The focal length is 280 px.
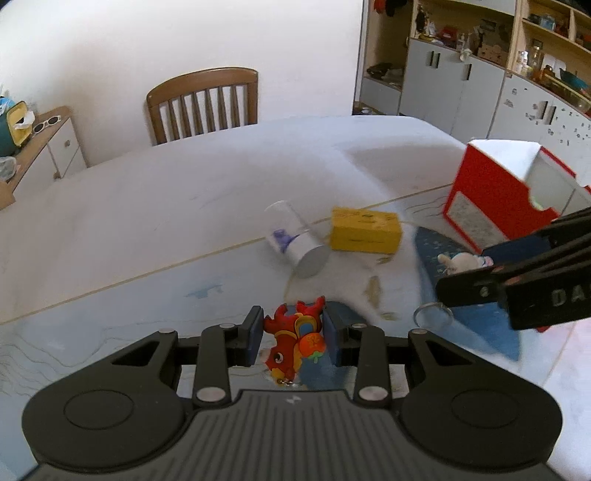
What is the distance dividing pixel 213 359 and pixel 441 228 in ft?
1.032

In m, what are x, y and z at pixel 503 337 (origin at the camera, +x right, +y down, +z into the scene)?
(0.205, 0.089, 0.199)

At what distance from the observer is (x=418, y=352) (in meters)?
0.078

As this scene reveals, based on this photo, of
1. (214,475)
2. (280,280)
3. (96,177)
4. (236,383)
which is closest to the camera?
(214,475)

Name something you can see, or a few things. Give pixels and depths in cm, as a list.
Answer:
- silver cap [296,241]: 23.6 cm
- white table [185,207]: 31.7 cm
- rabbit [462,261]: 15.0 cm
- red dragon keychain toy [292,346]: 13.7 cm
- yellow carton [364,231]: 25.6 cm

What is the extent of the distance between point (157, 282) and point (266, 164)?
233 millimetres

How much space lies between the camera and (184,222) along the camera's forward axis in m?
0.297

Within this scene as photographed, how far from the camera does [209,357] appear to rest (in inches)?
3.03

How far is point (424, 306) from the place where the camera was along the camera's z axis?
0.229 meters

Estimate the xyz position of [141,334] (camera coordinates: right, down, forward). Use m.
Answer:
(-0.128, 0.074, 0.200)

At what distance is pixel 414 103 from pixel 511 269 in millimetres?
2616

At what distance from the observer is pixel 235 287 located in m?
0.240

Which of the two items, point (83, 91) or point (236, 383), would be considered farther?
point (83, 91)

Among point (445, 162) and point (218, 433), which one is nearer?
point (218, 433)

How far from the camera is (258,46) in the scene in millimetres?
882

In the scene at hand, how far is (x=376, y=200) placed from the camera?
338 millimetres

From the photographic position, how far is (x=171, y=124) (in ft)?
2.962

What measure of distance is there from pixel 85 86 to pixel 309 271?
3.526 ft
